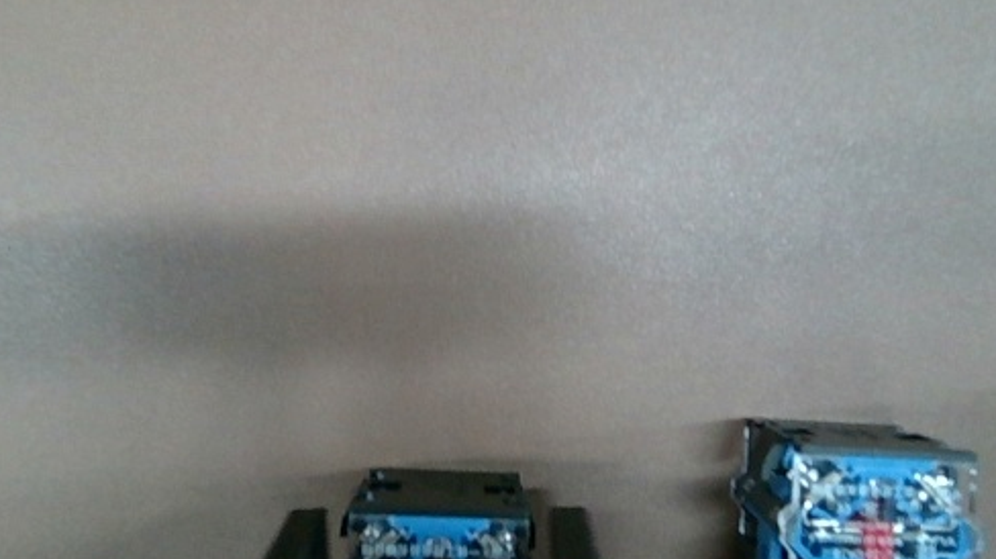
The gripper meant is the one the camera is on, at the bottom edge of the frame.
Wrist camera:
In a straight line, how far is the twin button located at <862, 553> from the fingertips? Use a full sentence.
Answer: The gap between the jaw tips and the twin button located at <862, 553> is about 81 millimeters.
